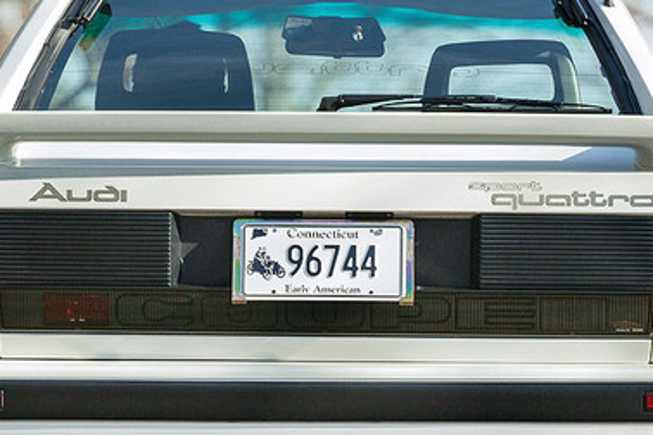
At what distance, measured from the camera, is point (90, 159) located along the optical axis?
9450 millimetres

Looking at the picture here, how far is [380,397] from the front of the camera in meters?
9.20

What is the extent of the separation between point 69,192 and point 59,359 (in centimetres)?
36

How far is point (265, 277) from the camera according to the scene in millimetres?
9344

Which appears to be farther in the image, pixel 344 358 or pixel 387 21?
pixel 387 21

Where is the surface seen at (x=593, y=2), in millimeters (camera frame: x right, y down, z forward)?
(673, -542, 11105)

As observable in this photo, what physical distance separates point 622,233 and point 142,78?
174cm

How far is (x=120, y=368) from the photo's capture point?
30.5 feet

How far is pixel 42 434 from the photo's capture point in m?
9.29

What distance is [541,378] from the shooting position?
9245 mm

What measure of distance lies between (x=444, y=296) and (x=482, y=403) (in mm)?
260

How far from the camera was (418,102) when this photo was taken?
10315mm

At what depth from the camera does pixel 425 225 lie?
9.37 m

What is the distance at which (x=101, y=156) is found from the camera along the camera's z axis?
947 centimetres

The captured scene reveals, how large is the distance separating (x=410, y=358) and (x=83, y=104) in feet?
5.62

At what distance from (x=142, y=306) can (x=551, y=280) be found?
872 millimetres

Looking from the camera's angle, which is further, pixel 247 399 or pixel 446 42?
pixel 446 42

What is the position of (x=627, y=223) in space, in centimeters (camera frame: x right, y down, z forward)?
(64, 1, 936)

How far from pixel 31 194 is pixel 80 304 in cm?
26

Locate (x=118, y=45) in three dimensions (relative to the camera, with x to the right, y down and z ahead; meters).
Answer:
(-0.52, -0.43, 10.93)

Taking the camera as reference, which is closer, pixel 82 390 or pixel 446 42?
pixel 82 390
